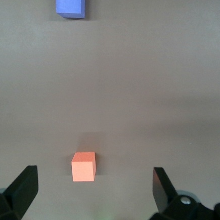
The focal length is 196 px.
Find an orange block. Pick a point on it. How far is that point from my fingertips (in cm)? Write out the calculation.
Where the fingertips would meet: pixel (97, 170), depth: about 16.4 cm
Orange block: pixel (83, 166), depth: about 54.9 cm
Ahead = object depth - fingertip depth = 54.9 - 16.4 = 38.5 cm
Right of the fingertips: about -6.5 cm
Down from the fingertips: about 12.9 cm
Total distance = sqrt(ahead^2 + right^2 + down^2) = sqrt(38.5^2 + (-6.5)^2 + 12.9^2) = 41.1 cm
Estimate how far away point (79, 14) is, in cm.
47.0
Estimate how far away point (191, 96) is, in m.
0.55
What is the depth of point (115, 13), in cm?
51.1
